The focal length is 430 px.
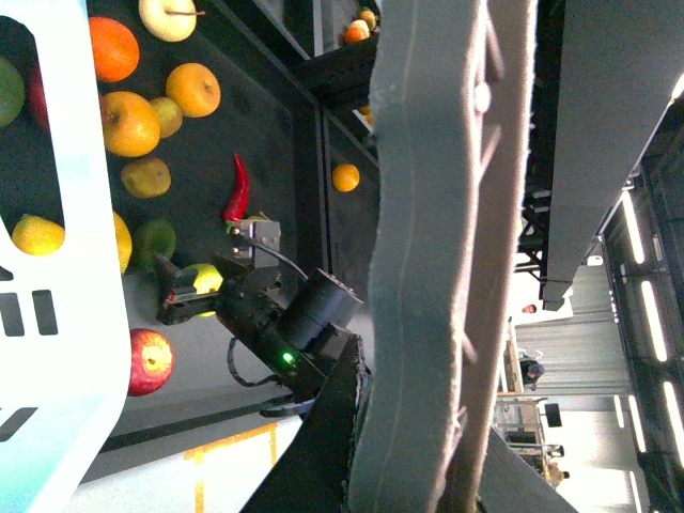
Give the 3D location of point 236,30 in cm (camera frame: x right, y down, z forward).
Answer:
(-19.3, -42.4, 77.8)

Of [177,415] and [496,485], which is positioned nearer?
[496,485]

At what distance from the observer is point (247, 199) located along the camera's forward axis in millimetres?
780

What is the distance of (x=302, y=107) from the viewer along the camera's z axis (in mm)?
1022

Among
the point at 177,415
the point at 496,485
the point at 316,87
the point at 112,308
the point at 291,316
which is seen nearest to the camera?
the point at 496,485

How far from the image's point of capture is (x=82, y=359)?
237 millimetres

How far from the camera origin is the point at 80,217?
0.736ft

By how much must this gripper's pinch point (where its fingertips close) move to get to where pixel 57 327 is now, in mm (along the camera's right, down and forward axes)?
(-167, 16, 133)

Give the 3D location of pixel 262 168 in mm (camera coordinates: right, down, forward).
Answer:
(-163, -191, 878)

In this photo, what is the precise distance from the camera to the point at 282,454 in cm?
6.4

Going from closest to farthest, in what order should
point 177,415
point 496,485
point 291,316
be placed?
point 496,485 < point 291,316 < point 177,415

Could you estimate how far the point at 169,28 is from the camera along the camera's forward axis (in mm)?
641

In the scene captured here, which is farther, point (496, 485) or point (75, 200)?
point (75, 200)

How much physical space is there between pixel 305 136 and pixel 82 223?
2.734 feet

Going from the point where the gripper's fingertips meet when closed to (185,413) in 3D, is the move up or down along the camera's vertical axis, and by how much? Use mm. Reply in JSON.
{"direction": "down", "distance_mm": 197}

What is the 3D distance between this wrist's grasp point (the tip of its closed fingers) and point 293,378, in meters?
0.308

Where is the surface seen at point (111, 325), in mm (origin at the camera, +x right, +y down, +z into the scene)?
(-130, 37, 240)

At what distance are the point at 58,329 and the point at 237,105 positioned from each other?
2.272ft

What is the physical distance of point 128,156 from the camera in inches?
21.98

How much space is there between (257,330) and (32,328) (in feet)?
0.685

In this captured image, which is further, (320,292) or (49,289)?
(320,292)

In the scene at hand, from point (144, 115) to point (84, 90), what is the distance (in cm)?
36.4

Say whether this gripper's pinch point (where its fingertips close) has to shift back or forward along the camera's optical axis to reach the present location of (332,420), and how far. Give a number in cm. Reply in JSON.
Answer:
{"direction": "back", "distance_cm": 3.1}

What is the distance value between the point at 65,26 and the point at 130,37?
40.6cm

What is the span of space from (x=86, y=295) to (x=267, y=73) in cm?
78.0

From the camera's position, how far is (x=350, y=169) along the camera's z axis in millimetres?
1192

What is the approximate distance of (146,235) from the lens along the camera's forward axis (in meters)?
0.550
